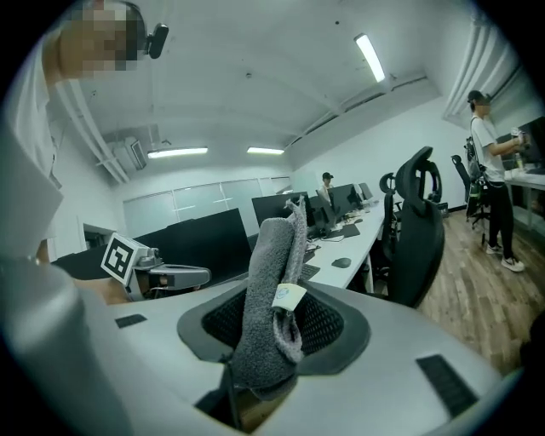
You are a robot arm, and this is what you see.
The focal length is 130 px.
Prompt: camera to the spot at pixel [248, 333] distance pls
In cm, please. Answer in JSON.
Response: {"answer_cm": 8}

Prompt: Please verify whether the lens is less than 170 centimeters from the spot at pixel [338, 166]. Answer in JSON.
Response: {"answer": false}

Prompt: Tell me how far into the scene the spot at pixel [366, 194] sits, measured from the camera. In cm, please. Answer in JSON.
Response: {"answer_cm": 203}

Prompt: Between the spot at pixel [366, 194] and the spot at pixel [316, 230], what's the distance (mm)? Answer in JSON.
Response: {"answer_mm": 1699}

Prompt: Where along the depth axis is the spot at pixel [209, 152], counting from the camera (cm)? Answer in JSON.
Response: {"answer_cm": 307}

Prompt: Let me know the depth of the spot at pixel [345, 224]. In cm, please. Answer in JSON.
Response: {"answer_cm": 135}

